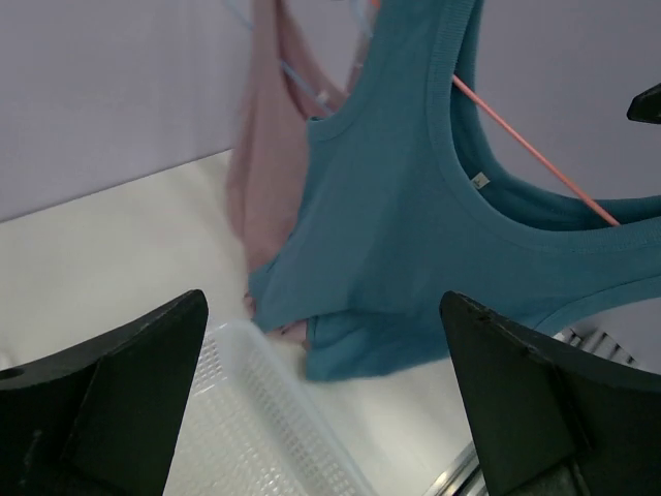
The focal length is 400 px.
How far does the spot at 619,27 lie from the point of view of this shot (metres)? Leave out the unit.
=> 0.574
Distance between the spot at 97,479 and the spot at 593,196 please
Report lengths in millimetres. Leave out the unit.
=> 807
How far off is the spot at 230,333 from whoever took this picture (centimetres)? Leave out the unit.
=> 51.6
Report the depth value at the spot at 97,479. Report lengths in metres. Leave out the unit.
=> 0.081
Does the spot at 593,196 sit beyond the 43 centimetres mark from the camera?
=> yes
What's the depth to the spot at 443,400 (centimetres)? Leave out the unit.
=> 62.8
